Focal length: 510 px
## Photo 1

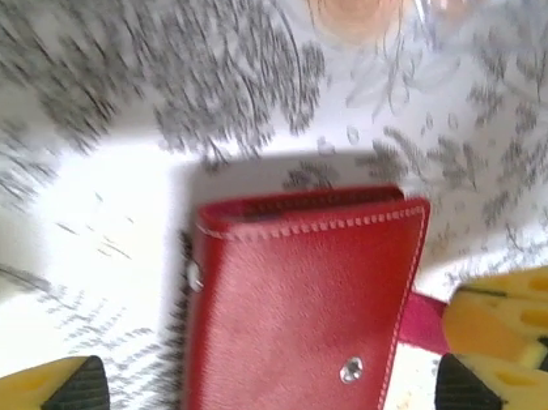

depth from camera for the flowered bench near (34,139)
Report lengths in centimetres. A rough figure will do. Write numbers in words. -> Ten centimetres.
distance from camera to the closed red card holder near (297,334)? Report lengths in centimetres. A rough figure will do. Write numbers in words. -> Fourteen centimetres.
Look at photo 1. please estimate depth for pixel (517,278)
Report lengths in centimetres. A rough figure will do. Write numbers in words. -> Seventeen centimetres.
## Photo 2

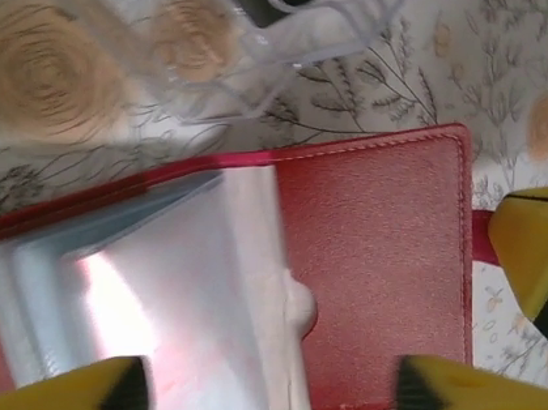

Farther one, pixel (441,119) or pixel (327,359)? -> Pixel (441,119).
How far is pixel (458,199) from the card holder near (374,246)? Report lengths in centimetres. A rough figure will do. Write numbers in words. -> Three centimetres.
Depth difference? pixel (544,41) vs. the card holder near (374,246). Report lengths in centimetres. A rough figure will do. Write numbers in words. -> Eleven centimetres.
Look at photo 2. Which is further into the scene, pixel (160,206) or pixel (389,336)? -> Pixel (389,336).
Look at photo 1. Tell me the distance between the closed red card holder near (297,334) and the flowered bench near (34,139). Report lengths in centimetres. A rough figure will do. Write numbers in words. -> Eight centimetres.
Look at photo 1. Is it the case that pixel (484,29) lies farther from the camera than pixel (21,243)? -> Yes.
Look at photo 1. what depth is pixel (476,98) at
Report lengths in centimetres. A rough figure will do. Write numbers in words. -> Eighteen centimetres.
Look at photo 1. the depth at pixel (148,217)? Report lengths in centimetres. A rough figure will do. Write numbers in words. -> Twelve centimetres.
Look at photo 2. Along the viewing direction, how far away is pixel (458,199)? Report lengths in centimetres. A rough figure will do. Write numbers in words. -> Sixteen centimetres.
